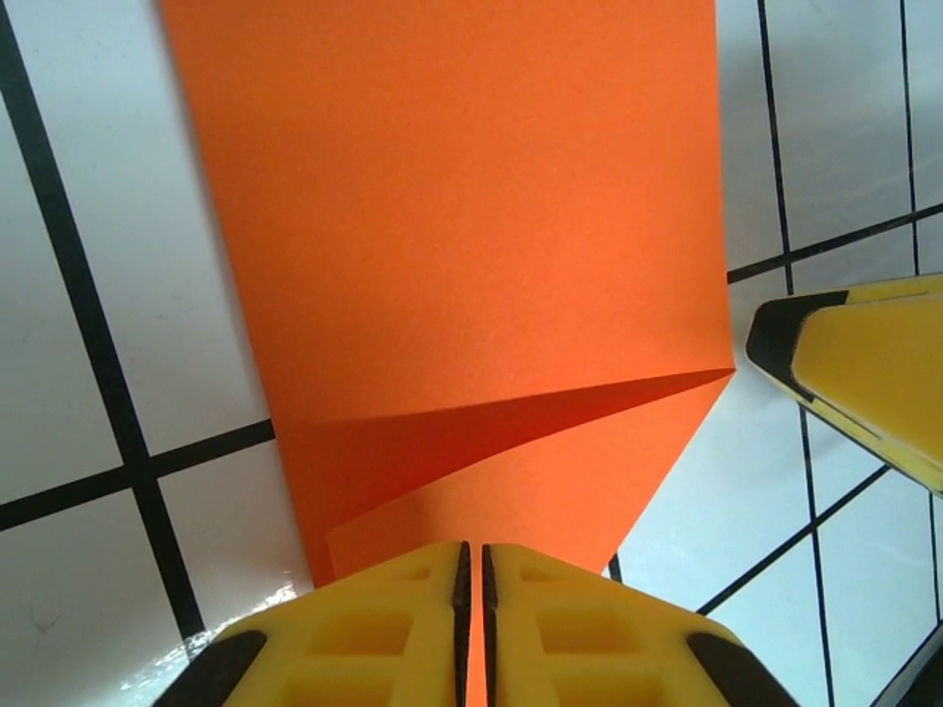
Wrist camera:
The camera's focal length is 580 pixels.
- offset from gripper axis to the orange sheet @ <466, 192> (inches; count left and down as positive): +0, -2
- the orange sheet @ <466, 192> ahead of fingertips along the tool axis (inches): 2
